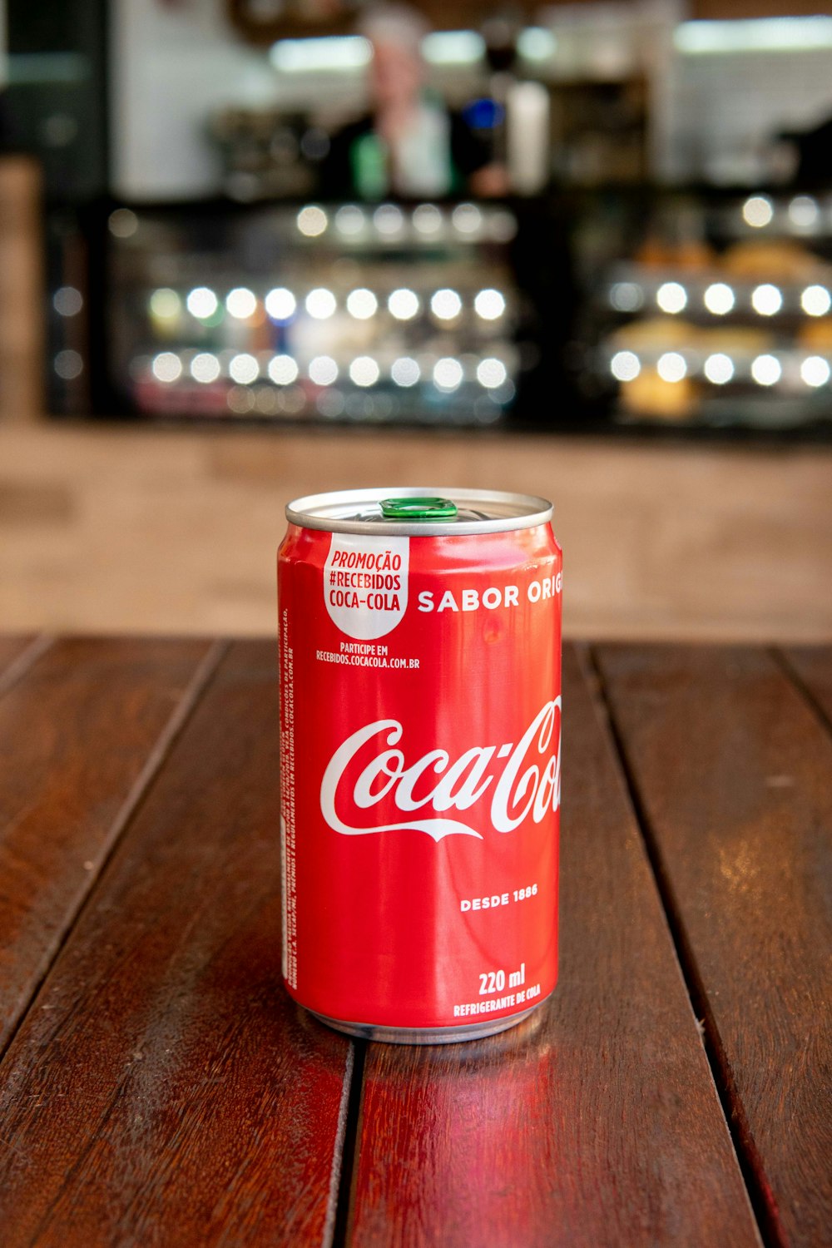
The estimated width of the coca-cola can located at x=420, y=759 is 55 millimetres.
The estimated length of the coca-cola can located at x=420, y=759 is 109 millimetres.
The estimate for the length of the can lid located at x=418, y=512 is 54 millimetres.
